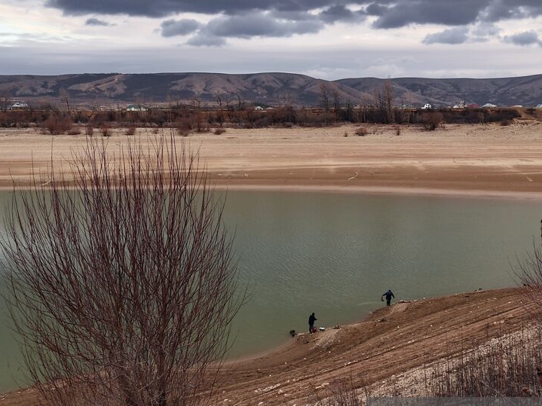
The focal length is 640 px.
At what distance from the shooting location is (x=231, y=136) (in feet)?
202

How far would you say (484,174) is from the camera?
42.9m

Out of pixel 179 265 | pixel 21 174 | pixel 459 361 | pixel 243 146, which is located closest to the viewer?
pixel 179 265

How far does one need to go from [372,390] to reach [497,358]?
7.17ft

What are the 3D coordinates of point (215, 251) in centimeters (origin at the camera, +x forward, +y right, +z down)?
(944, -77, 70)

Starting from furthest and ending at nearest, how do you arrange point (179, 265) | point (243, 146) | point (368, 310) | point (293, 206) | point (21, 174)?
point (243, 146) → point (21, 174) → point (293, 206) → point (368, 310) → point (179, 265)

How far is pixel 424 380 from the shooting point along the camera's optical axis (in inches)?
391

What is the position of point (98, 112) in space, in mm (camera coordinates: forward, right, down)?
(83999, -21183, -11281)

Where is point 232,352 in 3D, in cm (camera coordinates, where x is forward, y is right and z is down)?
(1580, -90, 366)

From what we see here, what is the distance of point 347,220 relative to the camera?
32.9m

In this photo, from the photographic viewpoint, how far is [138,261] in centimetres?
694

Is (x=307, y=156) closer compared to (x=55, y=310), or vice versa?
(x=55, y=310)

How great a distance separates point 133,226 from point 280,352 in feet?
31.0

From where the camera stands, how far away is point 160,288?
7098mm

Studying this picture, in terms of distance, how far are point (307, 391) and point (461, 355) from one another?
2.86m

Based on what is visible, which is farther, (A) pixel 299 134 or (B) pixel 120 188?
(A) pixel 299 134

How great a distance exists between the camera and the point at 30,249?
6.76 metres

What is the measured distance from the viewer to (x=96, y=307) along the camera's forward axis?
23.0 feet

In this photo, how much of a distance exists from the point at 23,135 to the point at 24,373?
170ft

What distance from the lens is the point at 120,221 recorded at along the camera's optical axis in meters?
6.98

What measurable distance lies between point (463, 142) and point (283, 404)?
4873 centimetres

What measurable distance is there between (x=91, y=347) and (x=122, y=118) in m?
76.2

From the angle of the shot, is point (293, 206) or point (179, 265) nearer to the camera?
point (179, 265)
